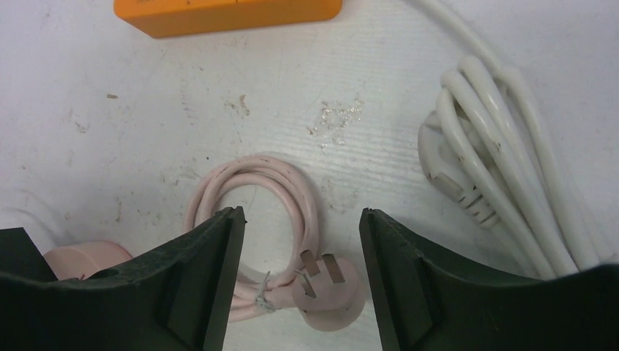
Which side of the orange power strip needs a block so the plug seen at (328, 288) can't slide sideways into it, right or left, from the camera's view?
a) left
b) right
b
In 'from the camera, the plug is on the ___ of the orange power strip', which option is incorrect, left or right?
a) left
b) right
a
